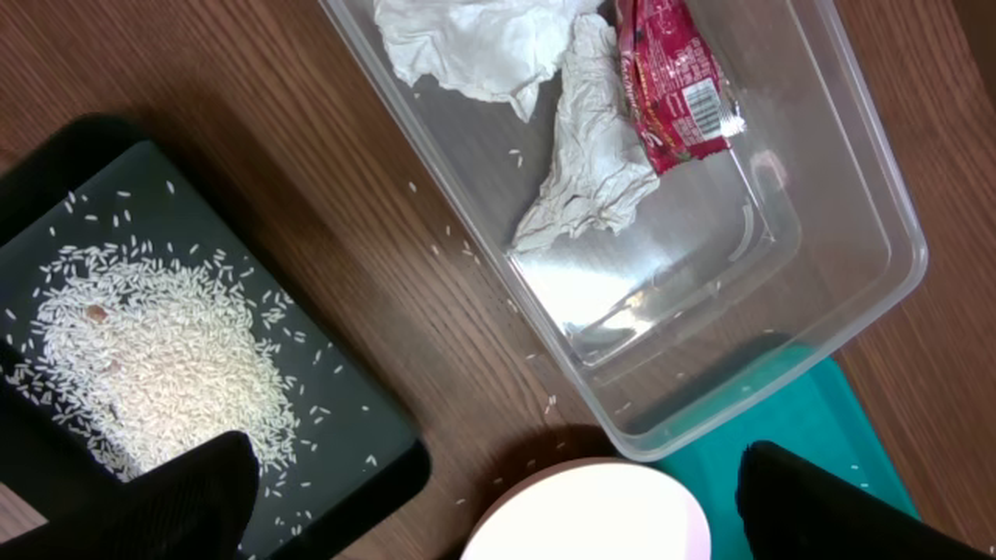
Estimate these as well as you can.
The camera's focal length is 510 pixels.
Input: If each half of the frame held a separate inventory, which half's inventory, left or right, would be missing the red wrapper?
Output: left
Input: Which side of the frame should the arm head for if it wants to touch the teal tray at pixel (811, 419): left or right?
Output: right
